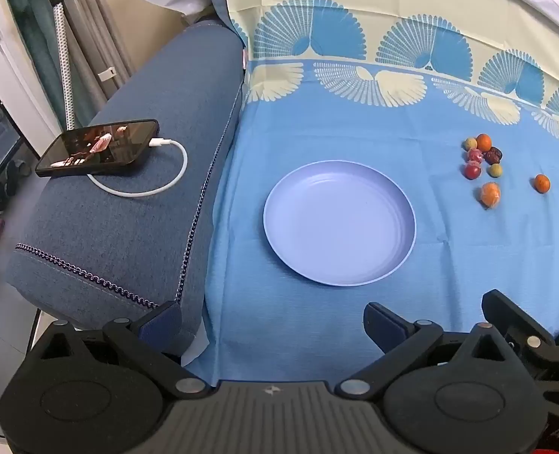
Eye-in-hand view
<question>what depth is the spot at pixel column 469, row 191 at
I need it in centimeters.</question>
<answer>around 38.7 centimeters</answer>
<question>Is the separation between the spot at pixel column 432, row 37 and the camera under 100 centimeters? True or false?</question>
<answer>true</answer>
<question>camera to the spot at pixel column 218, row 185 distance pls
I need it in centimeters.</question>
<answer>around 42.0 centimeters</answer>
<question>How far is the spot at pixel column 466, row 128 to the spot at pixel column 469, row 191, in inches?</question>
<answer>around 7.6 inches</answer>
